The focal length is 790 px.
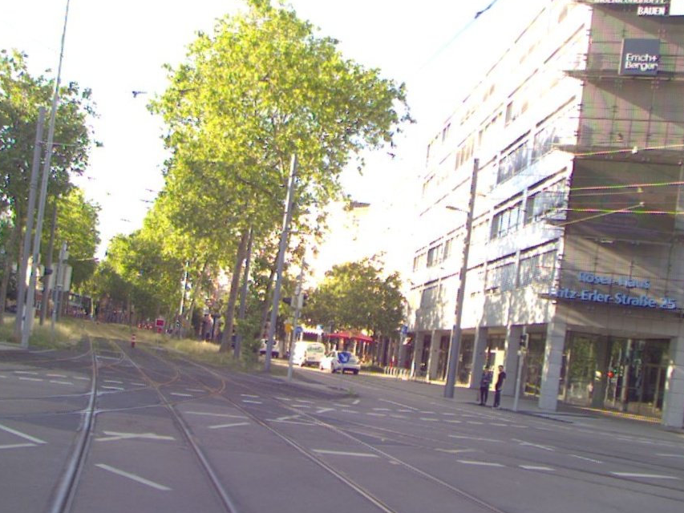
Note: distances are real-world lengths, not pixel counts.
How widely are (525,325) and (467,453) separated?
93.5 ft

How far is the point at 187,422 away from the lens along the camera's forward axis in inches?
513

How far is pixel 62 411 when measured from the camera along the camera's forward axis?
11.9 metres

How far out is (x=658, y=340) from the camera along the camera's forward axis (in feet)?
135

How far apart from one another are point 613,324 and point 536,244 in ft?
20.7

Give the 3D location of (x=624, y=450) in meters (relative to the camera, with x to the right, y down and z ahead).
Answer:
(6.70, 4.50, 19.15)

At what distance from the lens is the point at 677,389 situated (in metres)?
35.6

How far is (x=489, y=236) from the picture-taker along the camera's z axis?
49.5m

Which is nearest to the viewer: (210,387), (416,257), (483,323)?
(210,387)

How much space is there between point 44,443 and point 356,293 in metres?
57.1

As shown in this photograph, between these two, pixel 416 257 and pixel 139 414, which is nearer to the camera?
pixel 139 414

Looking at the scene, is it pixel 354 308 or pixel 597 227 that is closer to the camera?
pixel 597 227

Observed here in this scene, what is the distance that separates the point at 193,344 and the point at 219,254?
934cm

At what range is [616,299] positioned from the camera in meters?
36.5

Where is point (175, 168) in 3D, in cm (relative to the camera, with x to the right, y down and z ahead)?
(-878, -435, 4147)

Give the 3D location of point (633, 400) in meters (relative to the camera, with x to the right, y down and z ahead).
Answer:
(18.22, 8.82, 50.70)

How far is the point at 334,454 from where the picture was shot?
37.6 feet

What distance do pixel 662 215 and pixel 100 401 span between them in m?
28.2

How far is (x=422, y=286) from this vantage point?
225 ft

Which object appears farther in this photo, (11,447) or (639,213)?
(639,213)

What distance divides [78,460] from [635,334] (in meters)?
33.7

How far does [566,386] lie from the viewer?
4093cm

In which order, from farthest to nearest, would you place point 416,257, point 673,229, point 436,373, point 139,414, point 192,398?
point 416,257 → point 436,373 → point 673,229 → point 192,398 → point 139,414
